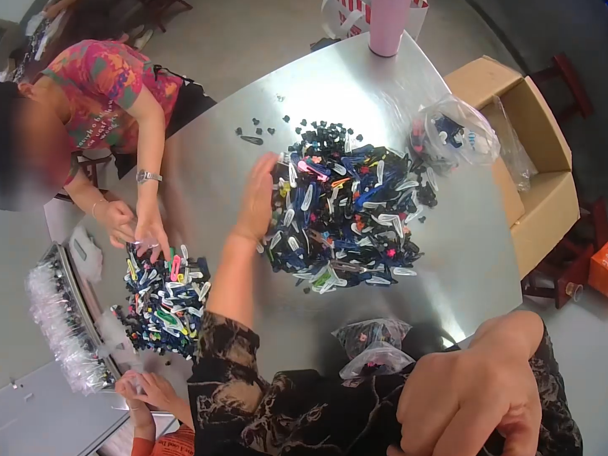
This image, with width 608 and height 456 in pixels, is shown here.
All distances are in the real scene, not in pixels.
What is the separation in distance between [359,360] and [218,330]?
22.3 centimetres

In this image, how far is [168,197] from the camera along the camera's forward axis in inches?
21.66

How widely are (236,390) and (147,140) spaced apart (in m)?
0.529

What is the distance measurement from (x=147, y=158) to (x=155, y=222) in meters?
0.150

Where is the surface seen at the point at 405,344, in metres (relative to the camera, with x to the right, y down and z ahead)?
(0.265, 0.292, 0.574)

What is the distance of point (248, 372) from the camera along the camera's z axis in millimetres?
328

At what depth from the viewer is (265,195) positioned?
40.1 cm

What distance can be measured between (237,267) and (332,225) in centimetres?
17.8

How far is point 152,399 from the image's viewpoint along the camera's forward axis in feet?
1.623

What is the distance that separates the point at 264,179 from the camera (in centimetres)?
40.5

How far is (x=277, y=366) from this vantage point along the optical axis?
552 millimetres

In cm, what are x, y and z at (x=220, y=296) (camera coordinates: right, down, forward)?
(-13.1, 10.8, 38.3)

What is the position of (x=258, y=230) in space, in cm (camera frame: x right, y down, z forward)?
(-7.3, 0.4, 40.7)

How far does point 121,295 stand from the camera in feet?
2.069

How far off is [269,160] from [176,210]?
271 millimetres

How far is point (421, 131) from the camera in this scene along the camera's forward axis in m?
0.390

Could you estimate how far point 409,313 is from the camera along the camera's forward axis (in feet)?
1.985

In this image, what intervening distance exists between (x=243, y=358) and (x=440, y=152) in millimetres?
431
